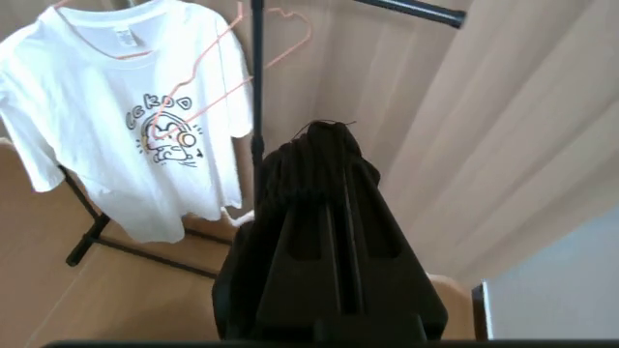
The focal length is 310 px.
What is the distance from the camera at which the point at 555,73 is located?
2.095 ft

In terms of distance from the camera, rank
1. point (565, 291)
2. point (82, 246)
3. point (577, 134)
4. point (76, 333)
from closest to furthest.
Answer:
point (577, 134)
point (565, 291)
point (76, 333)
point (82, 246)

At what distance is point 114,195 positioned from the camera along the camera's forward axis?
0.825m

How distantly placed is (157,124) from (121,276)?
831 mm

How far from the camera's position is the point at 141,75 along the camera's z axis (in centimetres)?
67.2

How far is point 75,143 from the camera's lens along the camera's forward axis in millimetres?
667

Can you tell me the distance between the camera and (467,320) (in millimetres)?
1378

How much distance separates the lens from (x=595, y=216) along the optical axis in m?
0.901

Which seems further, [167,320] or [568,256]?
[167,320]

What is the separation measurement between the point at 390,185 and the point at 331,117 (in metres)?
0.317

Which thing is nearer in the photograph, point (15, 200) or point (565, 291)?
point (565, 291)

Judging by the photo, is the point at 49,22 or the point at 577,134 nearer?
the point at 49,22

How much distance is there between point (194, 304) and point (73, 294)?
1.544ft

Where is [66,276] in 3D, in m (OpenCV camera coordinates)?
(-0.974, 0.414, 1.256)

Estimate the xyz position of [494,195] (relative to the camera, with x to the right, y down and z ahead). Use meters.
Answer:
(0.576, 0.066, 0.962)

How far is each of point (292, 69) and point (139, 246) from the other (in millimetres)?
1075

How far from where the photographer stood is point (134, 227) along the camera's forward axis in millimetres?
972

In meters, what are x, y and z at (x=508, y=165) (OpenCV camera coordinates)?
(0.553, -0.024, 0.861)

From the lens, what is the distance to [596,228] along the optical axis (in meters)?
0.914

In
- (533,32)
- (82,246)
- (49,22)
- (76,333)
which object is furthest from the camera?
(82,246)

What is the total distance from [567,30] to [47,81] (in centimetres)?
95.9

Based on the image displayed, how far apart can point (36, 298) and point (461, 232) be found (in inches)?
64.19

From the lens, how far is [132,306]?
1.222 metres
